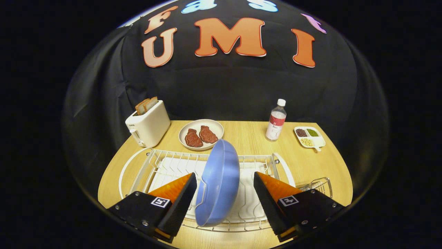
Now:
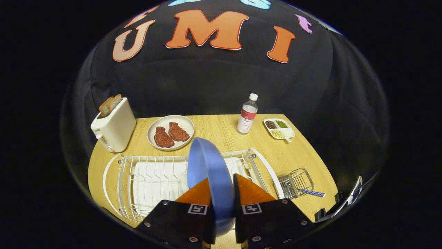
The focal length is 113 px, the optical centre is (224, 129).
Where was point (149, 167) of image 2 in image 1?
[173, 161]
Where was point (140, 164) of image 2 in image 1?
[166, 159]
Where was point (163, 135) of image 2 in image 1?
[194, 136]
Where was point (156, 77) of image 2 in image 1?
[190, 83]
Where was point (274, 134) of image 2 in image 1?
[303, 143]
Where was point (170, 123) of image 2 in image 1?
[202, 127]
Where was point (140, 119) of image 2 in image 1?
[174, 121]
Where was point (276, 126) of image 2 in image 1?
[306, 135]
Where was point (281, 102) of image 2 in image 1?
[314, 110]
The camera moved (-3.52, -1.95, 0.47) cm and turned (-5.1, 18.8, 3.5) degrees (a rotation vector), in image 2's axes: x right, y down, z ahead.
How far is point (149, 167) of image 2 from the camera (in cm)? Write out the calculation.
Same point in image 1: (173, 161)
Lens distortion: too large to triangulate
Estimated depth ≈ 28.7 cm
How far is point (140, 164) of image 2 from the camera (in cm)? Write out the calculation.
Same point in image 1: (166, 159)
Lens distortion: too large to triangulate
Estimated depth ≈ 28.4 cm
